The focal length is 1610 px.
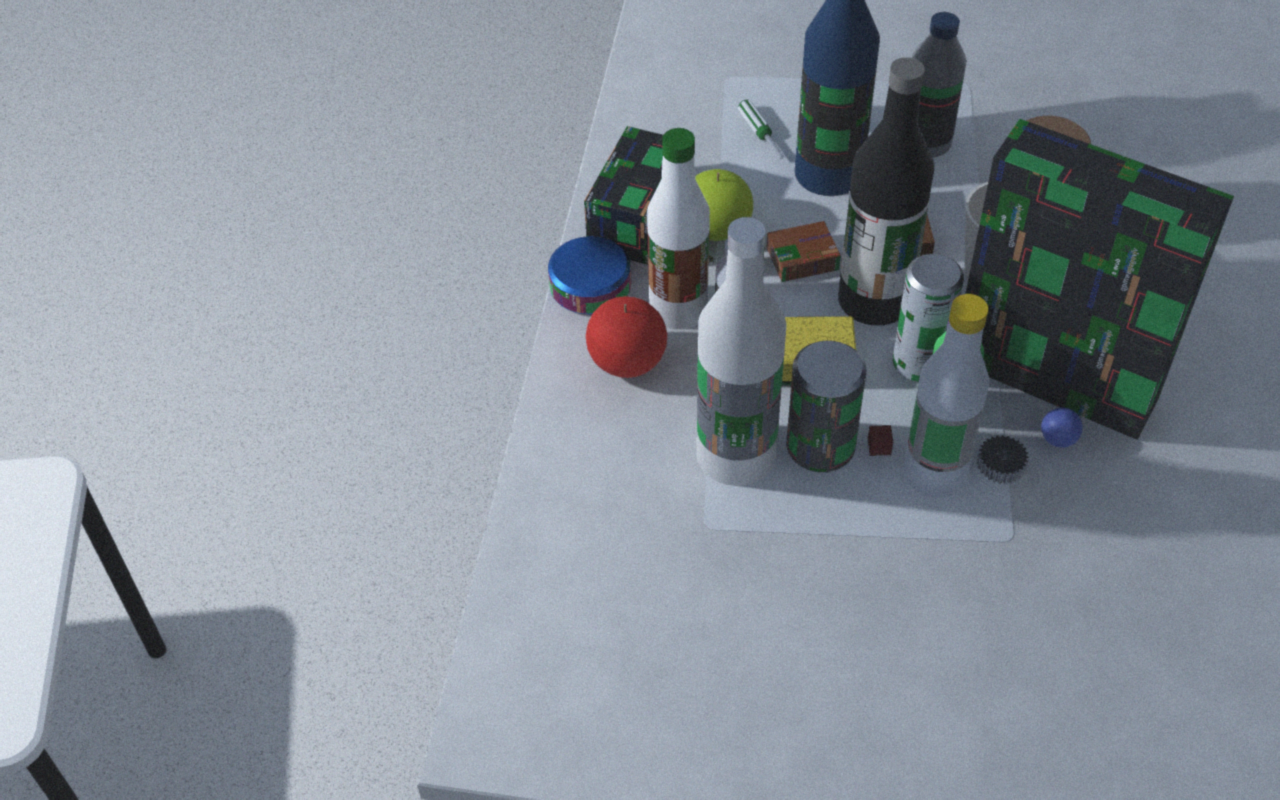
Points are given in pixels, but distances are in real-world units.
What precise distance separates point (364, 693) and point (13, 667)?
0.60 m

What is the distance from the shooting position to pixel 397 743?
2326mm

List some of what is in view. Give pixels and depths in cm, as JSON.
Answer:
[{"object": "screwdriver", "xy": [758, 124], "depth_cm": 180.1}, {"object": "box", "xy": [1089, 273], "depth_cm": 142.1}]

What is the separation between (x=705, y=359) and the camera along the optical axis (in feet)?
4.58

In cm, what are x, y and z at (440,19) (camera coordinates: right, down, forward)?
(-41.6, -79.4, 335.9)

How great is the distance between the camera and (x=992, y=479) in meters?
1.51

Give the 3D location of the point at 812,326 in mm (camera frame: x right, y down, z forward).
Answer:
(170, -72, 1587)

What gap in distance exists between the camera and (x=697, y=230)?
1.53 m

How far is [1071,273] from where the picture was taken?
4.701 feet

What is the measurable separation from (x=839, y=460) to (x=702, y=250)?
244 millimetres

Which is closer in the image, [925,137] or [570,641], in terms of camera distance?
[570,641]

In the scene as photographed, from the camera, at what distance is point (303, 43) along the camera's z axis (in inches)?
130.65

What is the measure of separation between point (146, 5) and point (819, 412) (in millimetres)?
2452

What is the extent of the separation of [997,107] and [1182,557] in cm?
61.6

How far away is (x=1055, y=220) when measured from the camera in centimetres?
140.0

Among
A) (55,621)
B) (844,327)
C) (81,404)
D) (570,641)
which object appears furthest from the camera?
(81,404)

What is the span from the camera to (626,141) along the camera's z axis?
1.71m

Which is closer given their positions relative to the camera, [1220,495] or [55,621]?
[1220,495]
